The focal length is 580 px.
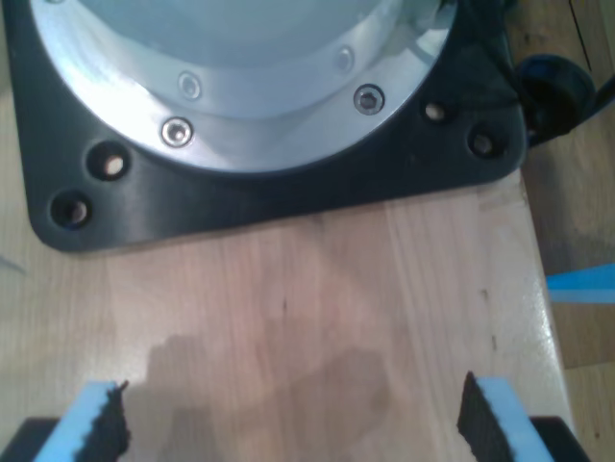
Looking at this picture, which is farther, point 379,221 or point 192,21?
point 379,221

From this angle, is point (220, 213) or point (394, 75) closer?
point (394, 75)

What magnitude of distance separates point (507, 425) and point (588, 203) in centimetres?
96.8

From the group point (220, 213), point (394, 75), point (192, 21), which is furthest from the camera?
point (220, 213)

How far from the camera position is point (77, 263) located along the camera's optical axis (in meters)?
0.172

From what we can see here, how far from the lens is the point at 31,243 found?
17.3cm

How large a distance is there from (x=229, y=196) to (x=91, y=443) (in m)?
0.072

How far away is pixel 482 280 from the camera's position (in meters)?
0.174

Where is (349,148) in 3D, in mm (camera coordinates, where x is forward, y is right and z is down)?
(159, 11, -23)

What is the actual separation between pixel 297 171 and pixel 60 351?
86 millimetres

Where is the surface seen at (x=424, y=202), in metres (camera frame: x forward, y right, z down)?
(0.176, 0.035, -0.010)

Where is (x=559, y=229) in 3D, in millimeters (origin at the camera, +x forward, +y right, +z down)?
(966, 411, -10)

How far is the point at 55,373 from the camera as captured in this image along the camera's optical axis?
0.170m

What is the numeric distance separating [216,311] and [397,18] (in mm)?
98

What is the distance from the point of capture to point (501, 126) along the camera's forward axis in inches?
6.85

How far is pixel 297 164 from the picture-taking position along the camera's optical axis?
0.512 ft

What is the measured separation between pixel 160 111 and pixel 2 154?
0.060 m

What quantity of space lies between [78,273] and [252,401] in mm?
63

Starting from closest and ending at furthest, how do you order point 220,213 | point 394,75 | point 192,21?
1. point 192,21
2. point 394,75
3. point 220,213

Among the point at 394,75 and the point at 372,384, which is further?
the point at 372,384

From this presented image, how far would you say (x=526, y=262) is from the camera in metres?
0.175

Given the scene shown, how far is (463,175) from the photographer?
17.2cm

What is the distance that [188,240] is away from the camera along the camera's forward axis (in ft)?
0.569
